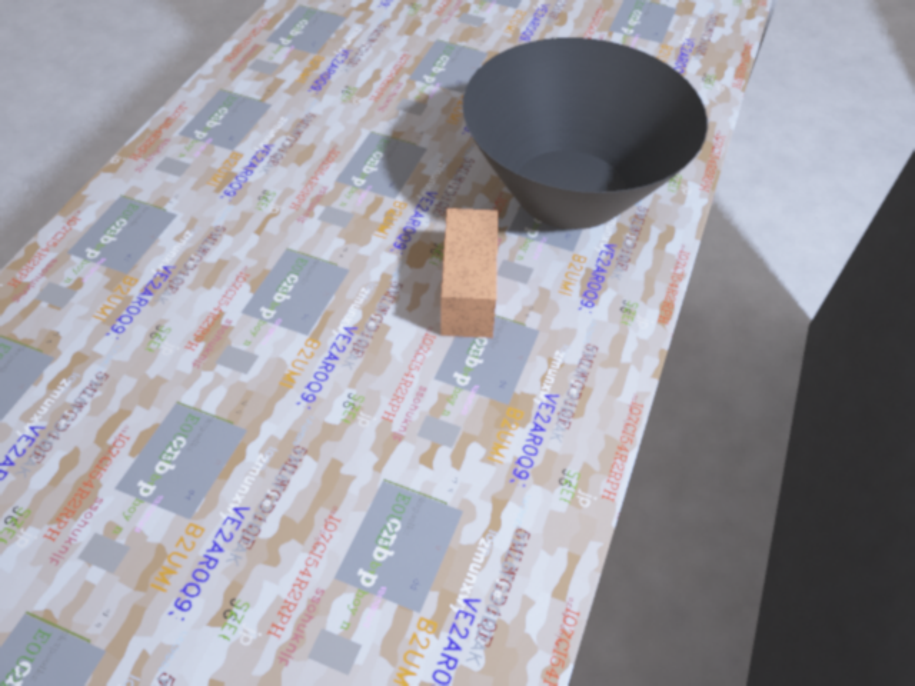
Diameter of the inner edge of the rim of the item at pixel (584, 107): 25.0 cm
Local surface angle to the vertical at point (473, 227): 90 deg
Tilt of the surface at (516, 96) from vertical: 29 deg
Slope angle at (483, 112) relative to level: 61 deg
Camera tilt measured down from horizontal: 53 deg
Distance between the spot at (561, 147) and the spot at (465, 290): 29.9 cm
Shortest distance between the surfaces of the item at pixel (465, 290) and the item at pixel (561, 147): 3.0 cm
